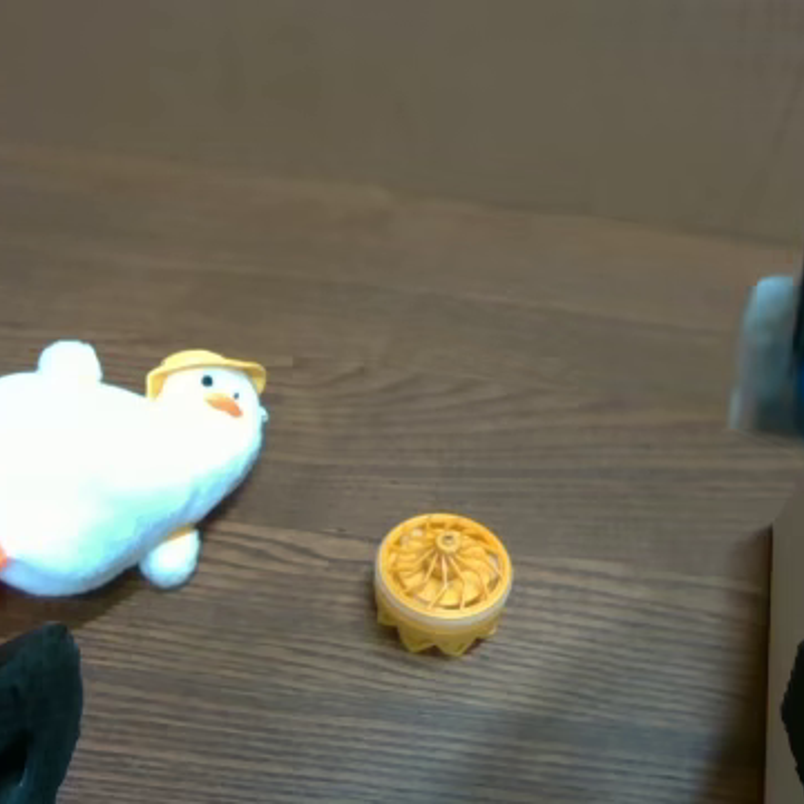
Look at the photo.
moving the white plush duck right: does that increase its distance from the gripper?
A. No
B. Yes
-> A. No
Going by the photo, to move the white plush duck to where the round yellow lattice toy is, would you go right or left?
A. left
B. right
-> B. right
